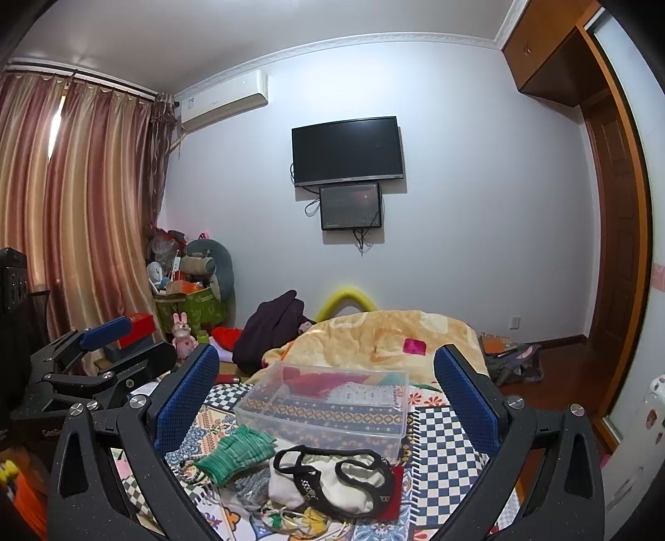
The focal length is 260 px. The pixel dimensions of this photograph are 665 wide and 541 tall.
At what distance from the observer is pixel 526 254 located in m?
1.42

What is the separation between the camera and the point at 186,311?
62.80 inches

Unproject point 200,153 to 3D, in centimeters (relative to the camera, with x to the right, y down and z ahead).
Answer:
(-109.1, -106.9, 188.0)

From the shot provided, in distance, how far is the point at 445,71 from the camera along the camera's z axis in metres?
1.29

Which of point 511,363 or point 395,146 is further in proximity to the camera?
point 395,146

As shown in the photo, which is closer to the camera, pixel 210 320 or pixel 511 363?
pixel 511 363

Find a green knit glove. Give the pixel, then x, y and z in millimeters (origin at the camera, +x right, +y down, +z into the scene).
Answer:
(235,456), at (-118, 237, 263)

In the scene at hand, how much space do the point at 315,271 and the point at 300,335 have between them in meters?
0.81

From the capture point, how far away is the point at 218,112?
1696mm

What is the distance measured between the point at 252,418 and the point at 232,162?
1962mm

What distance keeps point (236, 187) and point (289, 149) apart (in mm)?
513

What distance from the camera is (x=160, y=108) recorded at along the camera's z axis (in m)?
1.64

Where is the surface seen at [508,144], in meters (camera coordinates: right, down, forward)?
(1.306, -0.932, 1.299)

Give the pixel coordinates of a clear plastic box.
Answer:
[324, 404]

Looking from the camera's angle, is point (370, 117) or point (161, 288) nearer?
point (370, 117)

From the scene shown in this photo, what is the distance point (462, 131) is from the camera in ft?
4.52

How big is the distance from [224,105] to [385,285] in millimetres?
1879

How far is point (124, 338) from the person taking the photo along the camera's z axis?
3.004 feet

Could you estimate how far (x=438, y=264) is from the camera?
159.9 centimetres
